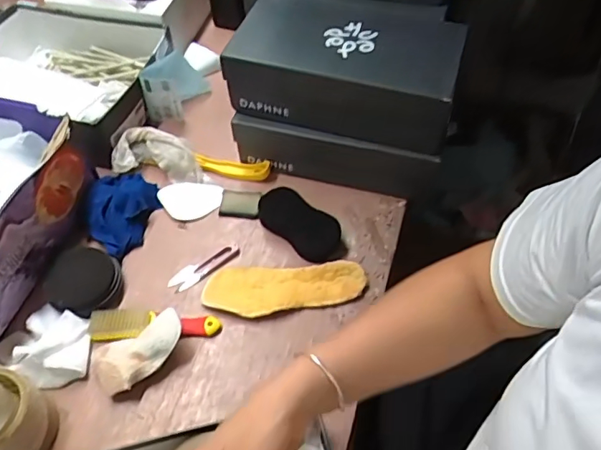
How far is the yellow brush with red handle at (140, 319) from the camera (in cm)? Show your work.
Opposite edges: (89, 327), (221, 321)
Actual span across the view ≈ 16.5 cm
Span in pixels = √((221 − 89)² + (327 − 321)²) = 132 px
Focal length ≈ 510 px
Depth = focal length × actual span ÷ span in pixels = 510 × 16.5 ÷ 132 = 63.8 cm
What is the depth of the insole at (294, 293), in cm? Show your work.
Opposite edges: (201, 295), (366, 284)
Actual span across the view ≈ 21.6 cm
Span in pixels = √((366 − 201)² + (295 − 284)²) = 165 px
Depth = focal length × actual span ÷ span in pixels = 510 × 21.6 ÷ 165 = 66.8 cm
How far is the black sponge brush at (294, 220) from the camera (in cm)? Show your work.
Opposite edges: (260, 198), (337, 251)
Actual span across the view ≈ 13.1 cm
Span in pixels = √((337 − 260)² + (251 − 198)²) = 93 px
Depth = focal length × actual span ÷ span in pixels = 510 × 13.1 ÷ 93 = 71.8 cm
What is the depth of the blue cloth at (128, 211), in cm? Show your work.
Opposite edges: (120, 174), (120, 261)
Actual span across the view ≈ 12.4 cm
Span in pixels = 261 − 174 = 87 px
Depth = focal length × actual span ÷ span in pixels = 510 × 12.4 ÷ 87 = 72.7 cm
